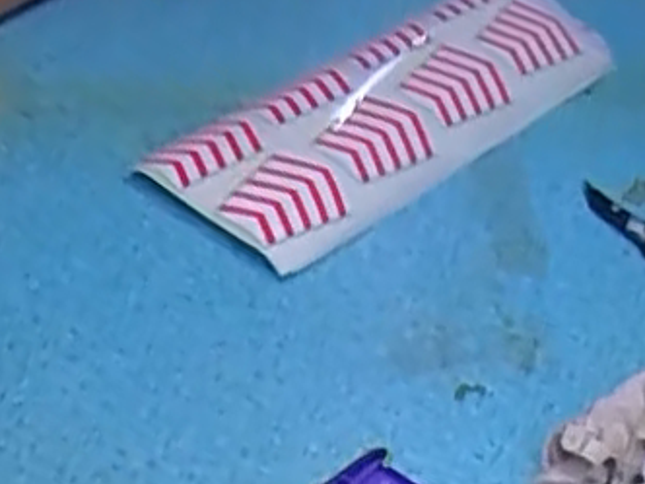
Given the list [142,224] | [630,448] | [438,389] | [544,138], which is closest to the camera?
[630,448]

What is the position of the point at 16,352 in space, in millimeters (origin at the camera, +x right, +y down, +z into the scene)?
(-108, 39, 430)

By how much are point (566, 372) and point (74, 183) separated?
214 millimetres

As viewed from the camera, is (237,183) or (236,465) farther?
(237,183)

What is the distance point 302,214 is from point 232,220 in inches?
1.07

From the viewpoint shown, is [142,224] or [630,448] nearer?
[630,448]

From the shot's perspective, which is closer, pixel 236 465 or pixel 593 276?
pixel 236 465

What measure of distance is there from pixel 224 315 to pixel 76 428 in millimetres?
70

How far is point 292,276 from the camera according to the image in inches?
17.88

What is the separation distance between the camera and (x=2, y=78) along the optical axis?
21.80 inches

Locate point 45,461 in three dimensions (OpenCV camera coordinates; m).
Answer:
(-0.090, 0.071, 0.392)

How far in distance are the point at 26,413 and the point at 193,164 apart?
0.432ft

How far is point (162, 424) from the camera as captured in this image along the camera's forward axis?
40.5 cm

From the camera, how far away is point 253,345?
43.1cm

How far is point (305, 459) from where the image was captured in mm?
393

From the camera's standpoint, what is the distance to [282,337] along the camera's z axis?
43.3 cm

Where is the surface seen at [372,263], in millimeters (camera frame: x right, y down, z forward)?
(19, 8, 461)

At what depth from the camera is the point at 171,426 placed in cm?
40.4

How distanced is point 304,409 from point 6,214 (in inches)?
6.12

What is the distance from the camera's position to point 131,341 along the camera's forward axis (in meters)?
0.43

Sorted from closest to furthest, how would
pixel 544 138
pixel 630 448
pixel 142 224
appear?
pixel 630 448 → pixel 142 224 → pixel 544 138

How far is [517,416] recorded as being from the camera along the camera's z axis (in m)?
0.41

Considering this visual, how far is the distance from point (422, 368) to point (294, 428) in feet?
0.18
